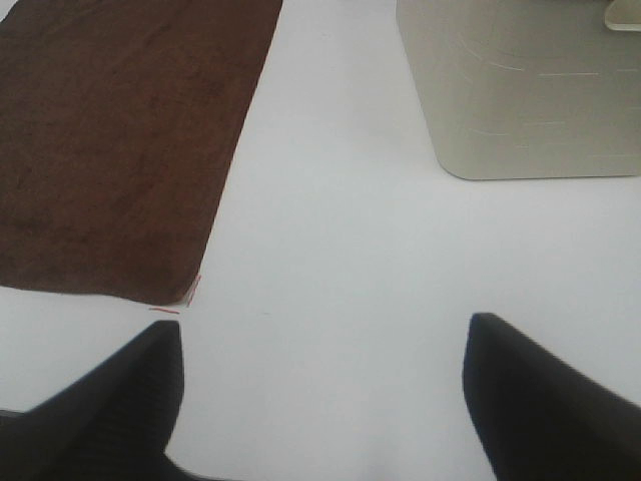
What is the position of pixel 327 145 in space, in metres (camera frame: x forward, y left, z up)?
(0.492, -0.006, 0.076)

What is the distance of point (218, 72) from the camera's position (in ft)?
1.811

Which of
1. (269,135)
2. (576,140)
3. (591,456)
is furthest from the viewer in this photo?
(269,135)

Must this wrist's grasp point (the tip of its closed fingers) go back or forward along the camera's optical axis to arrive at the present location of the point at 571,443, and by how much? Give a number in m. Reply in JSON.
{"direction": "back", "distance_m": 0.045}

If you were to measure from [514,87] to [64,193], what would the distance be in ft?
1.242

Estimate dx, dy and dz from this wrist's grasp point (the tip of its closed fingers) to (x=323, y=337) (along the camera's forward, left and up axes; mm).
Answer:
(252, -2, -53)

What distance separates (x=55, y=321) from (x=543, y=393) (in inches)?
14.69

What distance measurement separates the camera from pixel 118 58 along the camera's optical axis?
557 millimetres

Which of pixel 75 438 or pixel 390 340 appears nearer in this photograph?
pixel 75 438

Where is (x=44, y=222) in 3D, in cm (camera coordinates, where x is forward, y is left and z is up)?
(42.3, 23.1, 0.0)

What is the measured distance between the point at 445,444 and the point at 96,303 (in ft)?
0.885

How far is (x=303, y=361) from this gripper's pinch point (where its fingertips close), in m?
0.250

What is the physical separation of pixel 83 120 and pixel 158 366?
0.461 metres

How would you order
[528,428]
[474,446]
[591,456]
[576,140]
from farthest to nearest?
1. [576,140]
2. [474,446]
3. [528,428]
4. [591,456]

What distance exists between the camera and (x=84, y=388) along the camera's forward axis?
86mm

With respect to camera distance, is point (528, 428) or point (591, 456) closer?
point (591, 456)

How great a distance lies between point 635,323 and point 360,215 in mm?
228

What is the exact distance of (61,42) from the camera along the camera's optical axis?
0.568 meters

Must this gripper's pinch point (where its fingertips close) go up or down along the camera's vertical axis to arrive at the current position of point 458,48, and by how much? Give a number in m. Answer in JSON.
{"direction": "up", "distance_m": 0.164}

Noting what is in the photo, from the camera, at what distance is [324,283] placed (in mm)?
400

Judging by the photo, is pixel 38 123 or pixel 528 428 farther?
pixel 38 123

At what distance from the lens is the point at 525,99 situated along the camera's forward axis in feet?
1.225

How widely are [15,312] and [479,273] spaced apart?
35.8 cm

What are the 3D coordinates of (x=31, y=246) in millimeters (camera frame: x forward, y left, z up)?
(410, 234, -18)

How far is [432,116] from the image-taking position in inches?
19.09

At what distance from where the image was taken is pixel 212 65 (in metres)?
0.559

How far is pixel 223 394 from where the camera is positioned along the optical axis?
34.5 centimetres
